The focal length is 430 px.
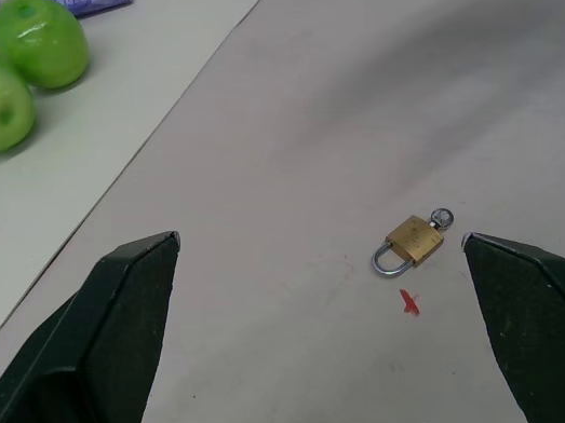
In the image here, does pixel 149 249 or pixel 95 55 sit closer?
pixel 149 249

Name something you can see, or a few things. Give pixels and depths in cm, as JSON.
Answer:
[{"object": "small red fleck", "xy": [408, 301], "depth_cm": 20.9}]

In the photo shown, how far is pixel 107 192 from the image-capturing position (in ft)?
0.95

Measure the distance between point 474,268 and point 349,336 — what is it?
116 mm

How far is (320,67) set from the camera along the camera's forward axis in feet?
1.10

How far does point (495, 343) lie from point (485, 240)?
0.074 ft

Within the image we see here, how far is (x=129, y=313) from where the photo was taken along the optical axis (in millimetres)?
71

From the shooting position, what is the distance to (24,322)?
234 mm

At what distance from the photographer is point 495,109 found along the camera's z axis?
28.3 cm

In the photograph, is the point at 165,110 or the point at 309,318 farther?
the point at 165,110

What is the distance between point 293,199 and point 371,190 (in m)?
0.05

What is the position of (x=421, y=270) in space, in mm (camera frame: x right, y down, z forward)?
(72, 30, 219)

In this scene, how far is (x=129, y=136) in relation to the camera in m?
0.32

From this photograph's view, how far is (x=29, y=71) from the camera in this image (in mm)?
349

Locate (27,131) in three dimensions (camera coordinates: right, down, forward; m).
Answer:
(-0.193, -0.061, 0.322)

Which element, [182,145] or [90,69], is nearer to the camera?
[182,145]

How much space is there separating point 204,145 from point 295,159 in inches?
2.71

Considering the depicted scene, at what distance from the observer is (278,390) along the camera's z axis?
0.625 ft
